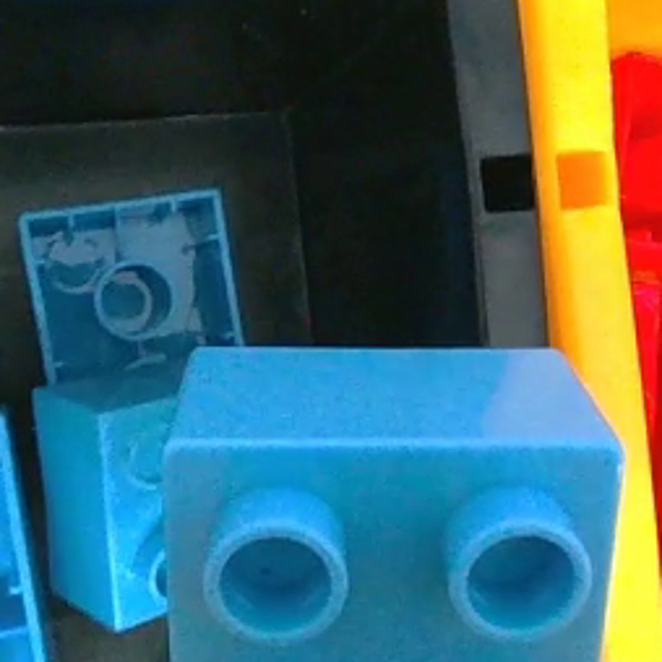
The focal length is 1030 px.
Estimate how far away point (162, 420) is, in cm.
14.2
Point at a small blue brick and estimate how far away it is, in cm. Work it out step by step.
Position in the image: (105, 426)
Edge pixels: (108, 376), (108, 626)
Apparent size = 626 - 376 = 250 px
Real size ≈ 3.5 cm
Distance from the camera = focal length · real size / apparent size = 1030 · 3.5 / 250 = 14.4 cm
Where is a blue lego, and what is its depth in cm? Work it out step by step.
Position in the image: (394, 517)
Edge pixels: (173, 659), (598, 659)
Apparent size = 598 - 173 = 425 px
Real size ≈ 3.1 cm
Distance from the camera = focal length · real size / apparent size = 1030 · 3.1 / 425 = 7.5 cm
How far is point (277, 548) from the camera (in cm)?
7.0
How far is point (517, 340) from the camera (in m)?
0.125
